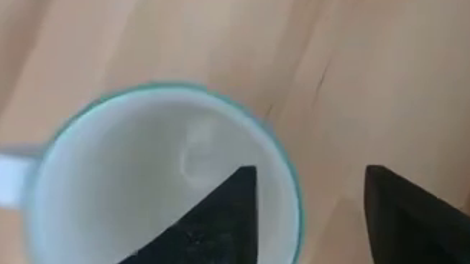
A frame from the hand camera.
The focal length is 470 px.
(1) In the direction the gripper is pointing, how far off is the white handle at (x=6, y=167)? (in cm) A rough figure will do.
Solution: 4 centimeters
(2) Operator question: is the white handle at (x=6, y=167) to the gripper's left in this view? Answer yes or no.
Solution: Yes
